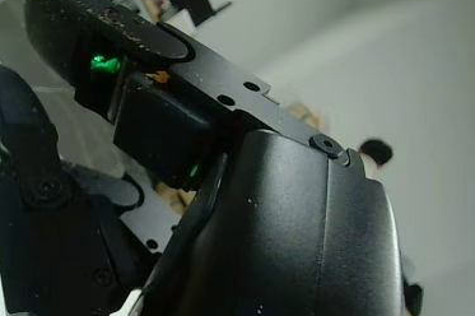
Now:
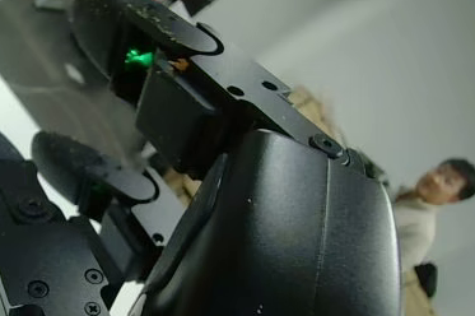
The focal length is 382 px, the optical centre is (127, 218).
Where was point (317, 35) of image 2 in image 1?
[319, 52]
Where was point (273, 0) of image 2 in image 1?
[277, 16]
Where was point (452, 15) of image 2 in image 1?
[452, 42]
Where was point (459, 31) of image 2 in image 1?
[457, 58]
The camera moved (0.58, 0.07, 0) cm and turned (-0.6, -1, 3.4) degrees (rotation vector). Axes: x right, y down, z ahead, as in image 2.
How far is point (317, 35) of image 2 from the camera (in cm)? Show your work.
Match in image 1: (319, 52)
Lens distortion: small
Corrected for the turn = (319, 52) rotated by (0.6, 1, -3.4) degrees = (318, 34)
Parallax in x = 318 - 317 = 1 px, too small to triangulate
Depth ≈ 271.9 cm
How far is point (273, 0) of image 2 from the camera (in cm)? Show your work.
Match in image 1: (277, 16)
Lens distortion: small
Corrected for the turn = (277, 16) rotated by (0.6, 1, -3.4) degrees = (273, 1)
Parallax in y = 1 - 0 = 1 px, too small to triangulate
Depth ≈ 278.3 cm
